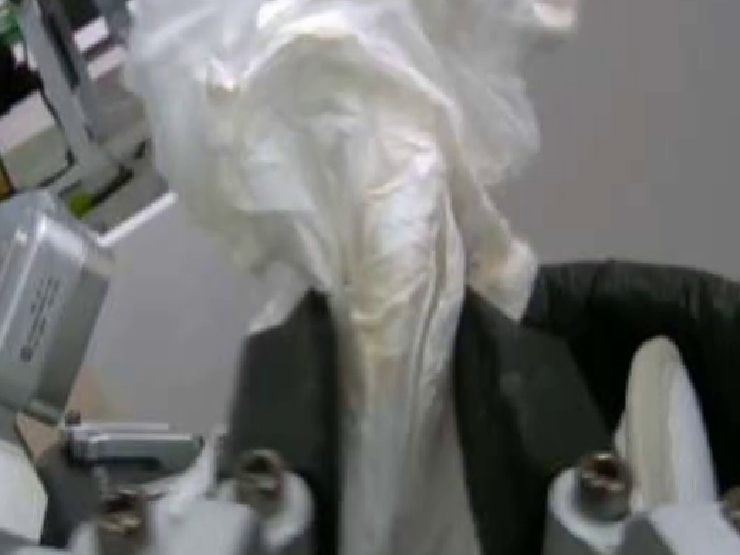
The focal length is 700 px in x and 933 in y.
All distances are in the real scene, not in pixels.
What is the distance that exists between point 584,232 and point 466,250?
0.69 m

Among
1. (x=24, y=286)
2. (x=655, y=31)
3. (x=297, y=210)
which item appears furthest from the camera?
(x=655, y=31)

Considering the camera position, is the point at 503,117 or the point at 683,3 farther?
the point at 683,3

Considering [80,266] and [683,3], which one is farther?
[683,3]

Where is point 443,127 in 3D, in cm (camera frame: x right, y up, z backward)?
(1.3, 1.9, -12.2)

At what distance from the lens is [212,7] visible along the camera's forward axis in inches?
5.03

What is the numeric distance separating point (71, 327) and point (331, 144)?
0.481 ft

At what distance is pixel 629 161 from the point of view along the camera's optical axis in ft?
2.54

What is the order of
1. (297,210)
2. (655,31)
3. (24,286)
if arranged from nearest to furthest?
(297,210) < (24,286) < (655,31)

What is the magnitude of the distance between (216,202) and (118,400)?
1.823 ft

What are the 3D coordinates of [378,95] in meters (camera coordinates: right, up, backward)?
(0.001, 0.023, -0.121)

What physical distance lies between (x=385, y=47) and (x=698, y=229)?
0.80 m

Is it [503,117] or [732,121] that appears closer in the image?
[503,117]

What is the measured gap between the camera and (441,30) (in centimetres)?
12.9

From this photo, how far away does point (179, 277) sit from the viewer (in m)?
0.63

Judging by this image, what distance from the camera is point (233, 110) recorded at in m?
0.12

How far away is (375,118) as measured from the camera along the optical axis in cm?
12.0

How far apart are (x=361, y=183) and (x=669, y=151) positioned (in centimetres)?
75.7

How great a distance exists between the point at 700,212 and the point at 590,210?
6.04 inches

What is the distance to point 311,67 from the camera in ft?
0.40

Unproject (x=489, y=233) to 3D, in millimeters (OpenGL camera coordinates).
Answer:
(21, 6, -124)

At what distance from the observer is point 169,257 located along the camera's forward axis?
619 millimetres

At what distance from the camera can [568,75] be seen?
0.73 metres
